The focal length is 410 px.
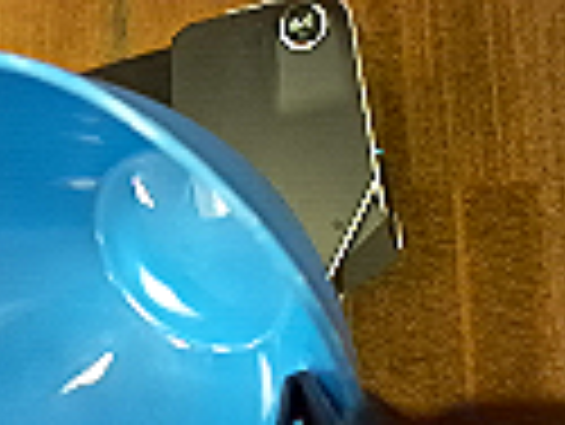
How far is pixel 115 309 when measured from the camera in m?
0.185

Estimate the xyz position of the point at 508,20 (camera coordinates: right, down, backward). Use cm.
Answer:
(36.8, -31.5, -69.0)

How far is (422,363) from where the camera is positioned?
68.4 cm

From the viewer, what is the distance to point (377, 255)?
487 millimetres

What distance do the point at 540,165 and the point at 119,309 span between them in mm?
694

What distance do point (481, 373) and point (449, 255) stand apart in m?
0.190

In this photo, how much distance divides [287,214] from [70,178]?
0.333 ft

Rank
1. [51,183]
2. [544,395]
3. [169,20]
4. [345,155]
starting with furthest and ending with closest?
[169,20] → [544,395] → [345,155] → [51,183]

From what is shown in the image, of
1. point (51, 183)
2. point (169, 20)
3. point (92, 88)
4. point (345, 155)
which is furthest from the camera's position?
point (169, 20)

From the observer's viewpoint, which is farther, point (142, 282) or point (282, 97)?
point (282, 97)

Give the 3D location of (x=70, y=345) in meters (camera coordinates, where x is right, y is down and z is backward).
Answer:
(-0.092, 0.058, -0.172)

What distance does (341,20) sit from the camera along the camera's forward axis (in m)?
0.493

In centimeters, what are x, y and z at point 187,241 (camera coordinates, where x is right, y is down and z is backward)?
(-4.2, 1.3, -17.8)

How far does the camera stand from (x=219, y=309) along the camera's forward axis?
178mm

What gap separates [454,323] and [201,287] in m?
0.609

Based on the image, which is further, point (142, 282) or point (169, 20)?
point (169, 20)

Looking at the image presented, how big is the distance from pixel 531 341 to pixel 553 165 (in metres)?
0.278

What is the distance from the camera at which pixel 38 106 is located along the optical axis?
0.400 ft

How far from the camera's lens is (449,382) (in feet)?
2.216

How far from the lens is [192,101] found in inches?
19.90

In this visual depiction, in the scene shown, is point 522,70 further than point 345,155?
Yes

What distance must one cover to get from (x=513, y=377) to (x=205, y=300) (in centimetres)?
65.8

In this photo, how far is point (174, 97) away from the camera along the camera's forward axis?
1.664 feet
